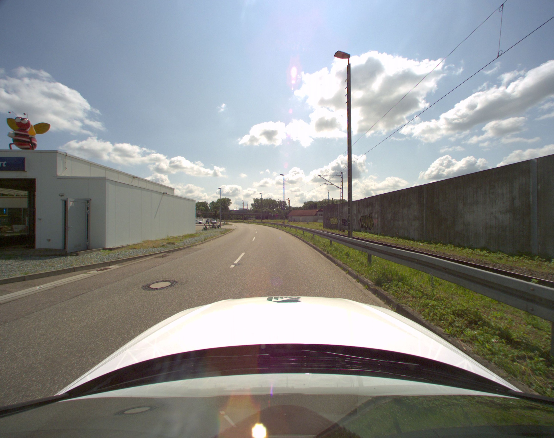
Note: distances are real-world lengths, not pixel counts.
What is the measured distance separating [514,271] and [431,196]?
9159 millimetres

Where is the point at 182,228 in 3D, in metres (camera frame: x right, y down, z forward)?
(-8.44, 0.92, 17.82)

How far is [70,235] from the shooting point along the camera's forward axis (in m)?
9.81

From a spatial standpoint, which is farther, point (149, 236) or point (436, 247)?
point (149, 236)

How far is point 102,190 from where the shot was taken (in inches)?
373

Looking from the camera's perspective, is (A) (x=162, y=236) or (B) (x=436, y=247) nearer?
(B) (x=436, y=247)

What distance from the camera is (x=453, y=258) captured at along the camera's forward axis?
8702 mm

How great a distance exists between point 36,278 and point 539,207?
1745 cm

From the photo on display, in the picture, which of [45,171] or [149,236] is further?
[149,236]

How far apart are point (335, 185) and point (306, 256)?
20473 millimetres

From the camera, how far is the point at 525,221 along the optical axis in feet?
28.9

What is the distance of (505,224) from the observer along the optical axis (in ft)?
31.4

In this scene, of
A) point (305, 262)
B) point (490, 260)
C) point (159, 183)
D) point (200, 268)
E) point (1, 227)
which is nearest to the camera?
point (200, 268)

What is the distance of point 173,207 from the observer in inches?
633

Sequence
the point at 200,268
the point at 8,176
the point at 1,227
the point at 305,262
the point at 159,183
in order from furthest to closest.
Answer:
the point at 159,183 > the point at 1,227 > the point at 8,176 > the point at 305,262 > the point at 200,268

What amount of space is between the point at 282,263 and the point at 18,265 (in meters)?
8.26

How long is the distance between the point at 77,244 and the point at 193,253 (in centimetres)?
477

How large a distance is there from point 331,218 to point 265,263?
95.5 ft

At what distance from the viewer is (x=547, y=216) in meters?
8.11

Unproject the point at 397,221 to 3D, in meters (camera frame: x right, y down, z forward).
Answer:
(10.02, 0.29, 17.88)

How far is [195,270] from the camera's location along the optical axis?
6427 millimetres

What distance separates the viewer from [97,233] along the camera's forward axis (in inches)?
372

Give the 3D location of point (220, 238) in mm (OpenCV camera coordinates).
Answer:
(-5247, 1785, 17940)
